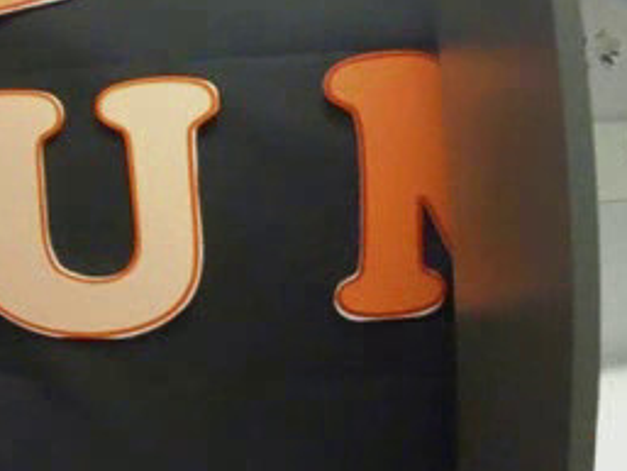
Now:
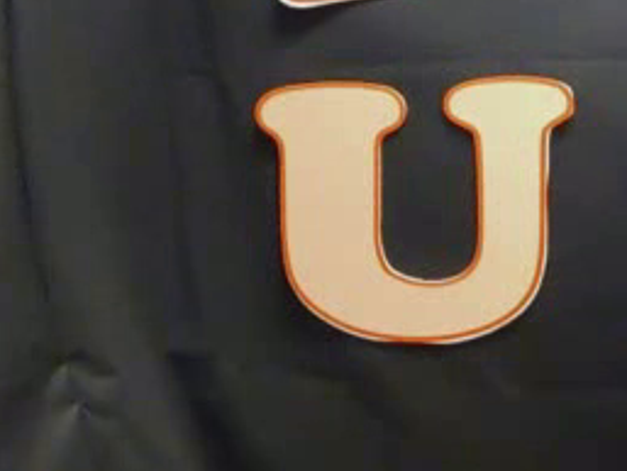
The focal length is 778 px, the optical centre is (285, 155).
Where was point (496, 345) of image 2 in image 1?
[164, 339]
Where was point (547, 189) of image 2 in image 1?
[198, 185]
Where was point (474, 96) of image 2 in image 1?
[124, 98]
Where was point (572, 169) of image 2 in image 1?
[219, 165]
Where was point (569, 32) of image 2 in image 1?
[220, 32]
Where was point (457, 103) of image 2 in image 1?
[108, 105]
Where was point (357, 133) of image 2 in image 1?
[20, 137]
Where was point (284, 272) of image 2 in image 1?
out of view
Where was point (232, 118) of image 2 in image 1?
out of view
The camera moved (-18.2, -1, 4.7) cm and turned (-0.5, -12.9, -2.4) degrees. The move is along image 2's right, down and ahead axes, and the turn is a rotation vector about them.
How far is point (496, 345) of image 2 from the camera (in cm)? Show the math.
Same point in image 1: (164, 339)
Lens distortion: too large to triangulate
Depth ≈ 81.1 cm
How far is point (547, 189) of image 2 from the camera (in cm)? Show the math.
Same point in image 1: (198, 185)
Lens distortion: too large to triangulate
Depth ≈ 78.9 cm
